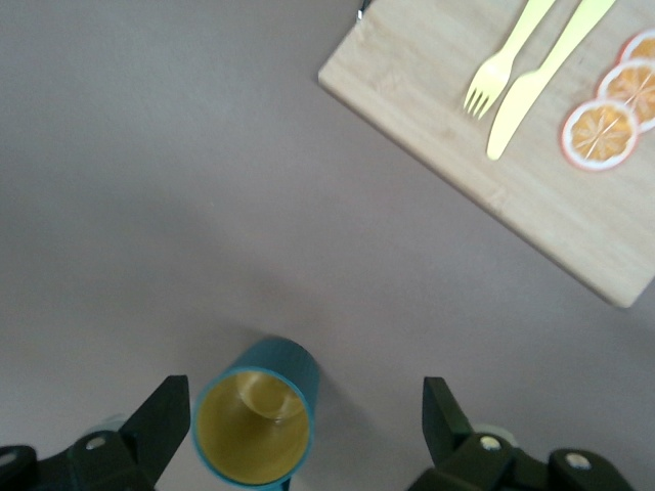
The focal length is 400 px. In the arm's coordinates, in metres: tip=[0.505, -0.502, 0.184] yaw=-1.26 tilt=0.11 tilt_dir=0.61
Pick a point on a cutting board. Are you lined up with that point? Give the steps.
Cutting board: pixel (403, 67)
Spot straight below the gripper: (327, 322)
Error right in the picture ~ 0.069 m
Error up in the picture ~ 0.219 m
Picture right, in the arm's axes = (cos(yaw), sin(yaw)) = (cos(-1.26), sin(-1.26)) = (0.306, -0.952)
Picture up, in the arm's axes = (-sin(yaw), cos(yaw)) = (0.952, 0.306)
Move = error right * picture right + error up * picture up = 0.069 * (0.306, -0.952) + 0.219 * (0.952, 0.306) = (0.230, 0.001) m
Target = tip + move = (0.505, -0.502) + (0.230, 0.001) = (0.735, -0.501) m
Length of the move = sqrt(0.230**2 + 0.001**2) = 0.230 m
Lined up (within 0.02 m)? 0.230 >= 0.02, so no
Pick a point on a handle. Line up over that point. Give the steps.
Handle: pixel (578, 26)
Spot straight below the gripper: (327, 322)
Error right in the picture ~ 0.213 m
Error up in the picture ~ 0.247 m
Picture right, in the arm's axes = (cos(yaw), sin(yaw)) = (cos(-1.26), sin(-1.26)) = (0.306, -0.952)
Picture up, in the arm's axes = (-sin(yaw), cos(yaw)) = (0.952, 0.306)
Move = error right * picture right + error up * picture up = 0.213 * (0.306, -0.952) + 0.247 * (0.952, 0.306) = (0.300, -0.127) m
Target = tip + move = (0.505, -0.502) + (0.300, -0.127) = (0.805, -0.629) m
Length of the move = sqrt(0.300**2 + (-0.127)**2) = 0.326 m
Lined up before moving (within 0.02 m)? 0.326 >= 0.02, so no
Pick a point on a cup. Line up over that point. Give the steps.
Cup: pixel (253, 413)
Spot straight below the gripper: (327, 322)
Error right in the picture ~ -0.066 m
Error up in the picture ~ -0.079 m
Picture right, in the arm's axes = (cos(yaw), sin(yaw)) = (cos(-1.26), sin(-1.26)) = (0.306, -0.952)
Picture up, in the arm's axes = (-sin(yaw), cos(yaw)) = (0.952, 0.306)
Move = error right * picture right + error up * picture up = -0.066 * (0.306, -0.952) + (-0.079) * (0.952, 0.306) = (-0.095, 0.039) m
Target = tip + move = (0.505, -0.502) + (-0.095, 0.039) = (0.410, -0.463) m
Length of the move = sqrt((-0.095)**2 + 0.039**2) = 0.103 m
Lined up before moving (within 0.02 m)? 0.103 >= 0.02, so no
